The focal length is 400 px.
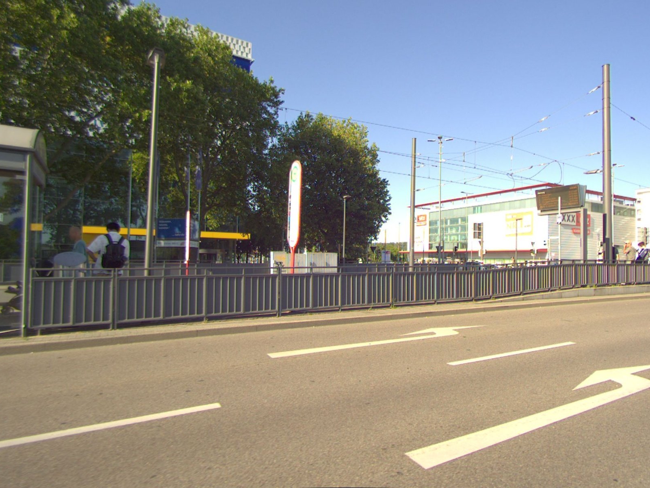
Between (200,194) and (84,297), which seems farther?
(200,194)

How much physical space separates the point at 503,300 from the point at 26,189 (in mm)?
10807

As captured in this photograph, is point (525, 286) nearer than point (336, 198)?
Yes

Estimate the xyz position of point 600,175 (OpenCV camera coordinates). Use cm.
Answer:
(1091, -260, 1523)

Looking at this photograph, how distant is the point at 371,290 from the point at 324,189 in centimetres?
3190

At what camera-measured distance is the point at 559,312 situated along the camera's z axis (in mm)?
9861

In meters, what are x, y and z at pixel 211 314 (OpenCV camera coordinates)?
(-2.12, 1.27, 7.60)

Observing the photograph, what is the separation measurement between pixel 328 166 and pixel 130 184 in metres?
18.3

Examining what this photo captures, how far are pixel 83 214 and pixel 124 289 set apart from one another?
49636 mm

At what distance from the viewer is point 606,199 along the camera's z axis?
15115mm

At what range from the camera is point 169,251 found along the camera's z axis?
55164 millimetres

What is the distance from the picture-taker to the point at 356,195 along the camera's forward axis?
42.2 m

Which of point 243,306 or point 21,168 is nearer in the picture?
point 21,168

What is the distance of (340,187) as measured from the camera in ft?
136

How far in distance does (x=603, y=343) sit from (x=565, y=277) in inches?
296

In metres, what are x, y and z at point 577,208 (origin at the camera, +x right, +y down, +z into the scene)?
(9.05, -1.21, 13.79)

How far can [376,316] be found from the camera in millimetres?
8413

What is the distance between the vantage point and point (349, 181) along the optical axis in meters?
41.8

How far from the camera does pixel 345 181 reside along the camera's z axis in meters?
41.4

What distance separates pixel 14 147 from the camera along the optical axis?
6154 millimetres

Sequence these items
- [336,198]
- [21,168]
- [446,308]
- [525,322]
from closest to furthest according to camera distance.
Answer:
[21,168]
[525,322]
[446,308]
[336,198]

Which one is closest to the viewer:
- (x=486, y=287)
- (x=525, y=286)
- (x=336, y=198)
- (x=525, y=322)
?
(x=525, y=322)

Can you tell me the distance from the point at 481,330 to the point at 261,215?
30.7 metres
